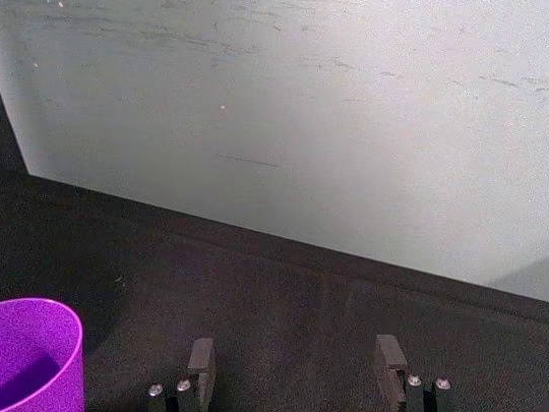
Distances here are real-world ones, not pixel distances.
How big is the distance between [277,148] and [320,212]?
140 millimetres

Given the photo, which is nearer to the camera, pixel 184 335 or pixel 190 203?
pixel 184 335

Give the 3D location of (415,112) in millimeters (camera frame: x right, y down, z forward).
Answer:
(212, -141, 604)

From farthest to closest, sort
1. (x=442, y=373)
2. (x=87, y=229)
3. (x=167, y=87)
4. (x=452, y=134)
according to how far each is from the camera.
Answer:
(x=167, y=87)
(x=452, y=134)
(x=87, y=229)
(x=442, y=373)

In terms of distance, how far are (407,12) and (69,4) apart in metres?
0.58

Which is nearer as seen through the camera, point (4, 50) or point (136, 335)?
point (136, 335)

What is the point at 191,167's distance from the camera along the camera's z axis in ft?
2.52

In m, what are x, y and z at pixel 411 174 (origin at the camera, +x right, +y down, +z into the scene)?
(0.220, -0.051, 0.647)

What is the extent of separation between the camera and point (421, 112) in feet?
1.97

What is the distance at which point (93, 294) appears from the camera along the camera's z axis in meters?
0.33

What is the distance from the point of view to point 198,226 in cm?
41.3

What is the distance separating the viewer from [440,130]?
604 mm

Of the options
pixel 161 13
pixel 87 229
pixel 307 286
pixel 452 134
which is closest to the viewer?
pixel 307 286

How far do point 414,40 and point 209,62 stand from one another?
32.4 cm

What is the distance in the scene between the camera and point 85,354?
0.931 ft

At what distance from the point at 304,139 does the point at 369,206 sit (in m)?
0.16

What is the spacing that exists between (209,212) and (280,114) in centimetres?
25.4

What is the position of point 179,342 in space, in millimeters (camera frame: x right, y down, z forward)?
(-70, 101, 295)

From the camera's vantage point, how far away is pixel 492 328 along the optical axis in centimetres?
31.9

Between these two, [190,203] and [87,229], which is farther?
[190,203]

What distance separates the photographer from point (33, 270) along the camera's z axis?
0.34 m

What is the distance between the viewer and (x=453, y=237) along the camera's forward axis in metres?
0.67

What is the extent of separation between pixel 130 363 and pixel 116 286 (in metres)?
0.08
